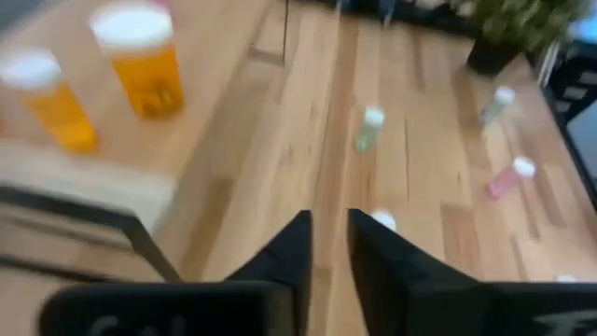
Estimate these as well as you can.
To face the white cap seen at (131, 24) head-on, the hand should translate 4.6 inches left and 3.0 inches up.
The pink white-capped bottle seen at (520, 171) is located 14.7 inches from the end effector's fingertips.
The z-distance from the camera to the white cap seen at (131, 24) is 7.3 inches.
